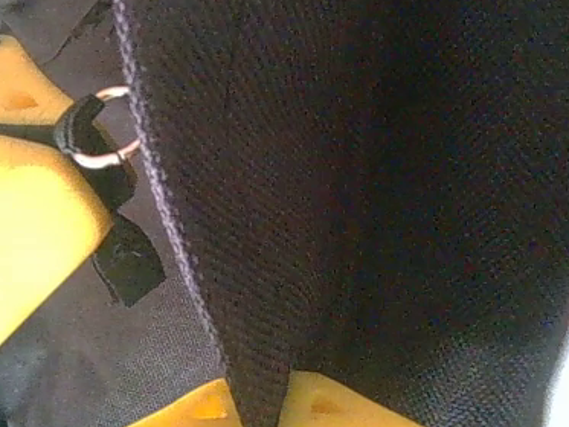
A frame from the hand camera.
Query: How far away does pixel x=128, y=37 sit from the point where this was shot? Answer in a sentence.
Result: From the lens, pixel x=128, y=37 is about 6.4 cm away.
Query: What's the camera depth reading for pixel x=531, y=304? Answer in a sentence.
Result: The distance from the camera to pixel x=531, y=304 is 11.4 cm.
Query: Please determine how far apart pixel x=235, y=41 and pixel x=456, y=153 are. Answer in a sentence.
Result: A string stretched from pixel x=235, y=41 to pixel x=456, y=153 would measure 5.8 cm.
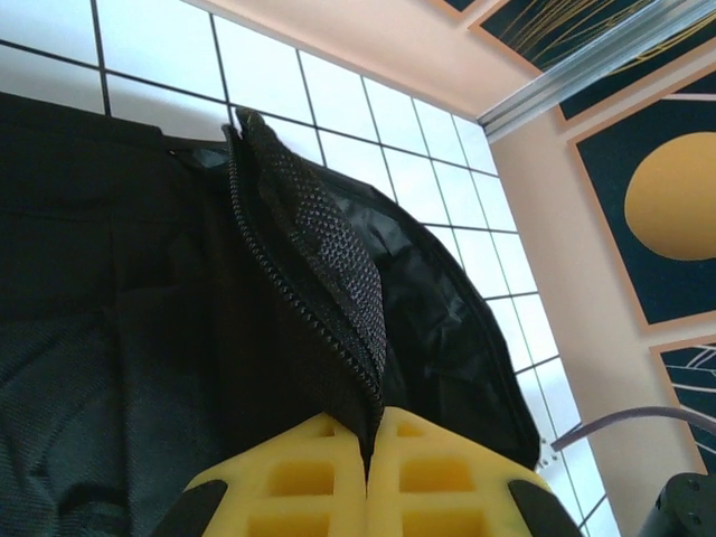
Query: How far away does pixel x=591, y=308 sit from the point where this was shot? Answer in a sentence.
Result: From the lens, pixel x=591, y=308 is about 70.5 cm away.
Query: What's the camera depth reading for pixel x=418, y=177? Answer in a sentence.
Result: The distance from the camera to pixel x=418, y=177 is 56.4 cm.
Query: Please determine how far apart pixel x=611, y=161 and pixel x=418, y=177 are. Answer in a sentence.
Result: A string stretched from pixel x=611, y=161 to pixel x=418, y=177 would measure 34.6 cm.
